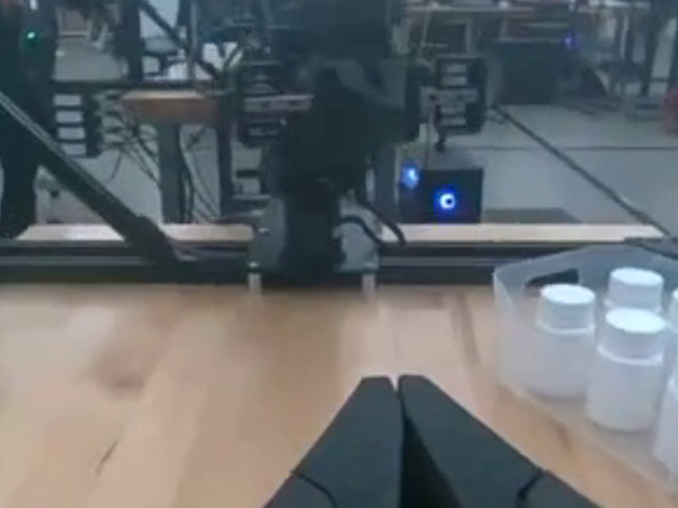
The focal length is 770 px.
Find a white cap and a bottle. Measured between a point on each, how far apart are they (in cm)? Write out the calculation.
White cap: at (567, 301), depth ≈ 50.7 cm
Bottle: at (623, 392), depth ≈ 47.5 cm
Difference in the image plane ≈ 6.2 cm
Depth difference = 50.7 − 47.5 = 3.2 cm
Distance = √(difference in the image plane² + depth difference²) = √(6.2² + 3.2²) = 7.0 cm
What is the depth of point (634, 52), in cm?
458.4
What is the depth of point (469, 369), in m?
0.577
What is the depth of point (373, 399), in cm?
9.8
